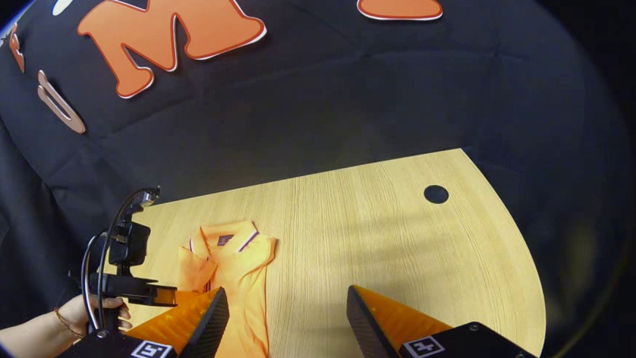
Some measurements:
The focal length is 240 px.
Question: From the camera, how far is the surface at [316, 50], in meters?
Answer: About 0.347 m.

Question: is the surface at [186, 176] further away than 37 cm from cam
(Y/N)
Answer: Y.

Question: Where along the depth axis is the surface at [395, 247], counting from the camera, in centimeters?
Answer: Its depth is about 37.0 cm.

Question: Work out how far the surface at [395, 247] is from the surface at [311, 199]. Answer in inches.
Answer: It comes to 8.8 in.

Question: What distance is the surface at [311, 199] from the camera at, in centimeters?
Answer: It's 51.8 cm away.

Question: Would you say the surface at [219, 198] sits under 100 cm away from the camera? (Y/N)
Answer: Y.

